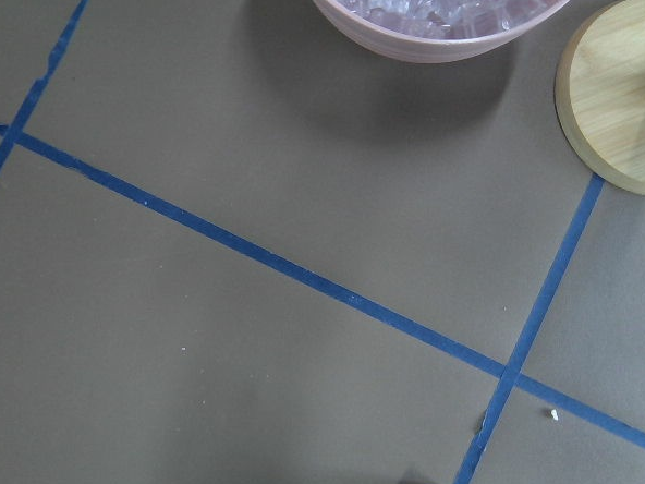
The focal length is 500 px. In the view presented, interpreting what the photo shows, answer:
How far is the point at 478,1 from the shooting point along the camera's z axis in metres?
0.322

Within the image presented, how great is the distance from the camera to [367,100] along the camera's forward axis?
1.216ft

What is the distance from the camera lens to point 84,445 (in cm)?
34.8

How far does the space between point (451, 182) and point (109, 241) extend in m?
0.250

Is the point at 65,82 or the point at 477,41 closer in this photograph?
the point at 477,41

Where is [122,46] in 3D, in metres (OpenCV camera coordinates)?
(-0.149, -0.146, 0.374)

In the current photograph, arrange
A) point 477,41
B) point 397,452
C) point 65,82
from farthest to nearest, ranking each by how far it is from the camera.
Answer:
point 65,82 > point 397,452 > point 477,41

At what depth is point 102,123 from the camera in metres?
0.369

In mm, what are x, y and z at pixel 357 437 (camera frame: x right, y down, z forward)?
(25, 136, 350)

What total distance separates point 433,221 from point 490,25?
13.3 cm

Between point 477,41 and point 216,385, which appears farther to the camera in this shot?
point 216,385

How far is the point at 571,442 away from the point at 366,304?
17.0cm

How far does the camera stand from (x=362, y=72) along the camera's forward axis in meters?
0.373

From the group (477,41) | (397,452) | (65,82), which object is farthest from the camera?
(65,82)

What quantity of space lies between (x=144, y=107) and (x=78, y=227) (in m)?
0.099

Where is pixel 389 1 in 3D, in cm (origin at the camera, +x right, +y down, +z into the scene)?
(4.3, -15.4, 32.3)

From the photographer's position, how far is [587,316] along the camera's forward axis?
0.357 meters

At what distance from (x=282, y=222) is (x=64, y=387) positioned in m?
0.191

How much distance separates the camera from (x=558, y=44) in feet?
1.230

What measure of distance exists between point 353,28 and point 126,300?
238mm

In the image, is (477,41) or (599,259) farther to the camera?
(599,259)

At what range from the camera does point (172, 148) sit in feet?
1.204

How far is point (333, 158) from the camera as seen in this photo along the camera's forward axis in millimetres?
367
